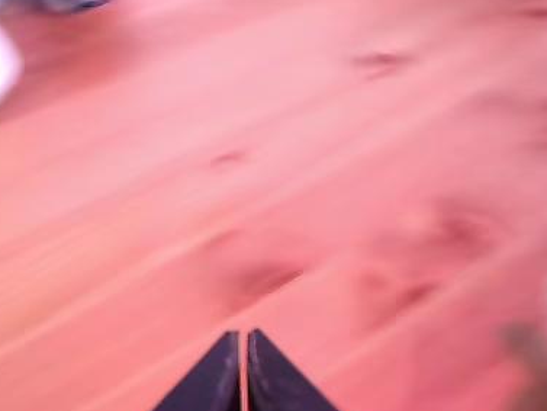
Pixel (215, 42) is at a depth of 46.9cm.
Between pixel (73, 238) and pixel (373, 141), the more distant from the lens is pixel (373, 141).
Taking depth into account, pixel (373, 141) and pixel (112, 251) are 18.1cm apart.
The distance of pixel (73, 238) from pixel (379, 304) is about 16.9cm.
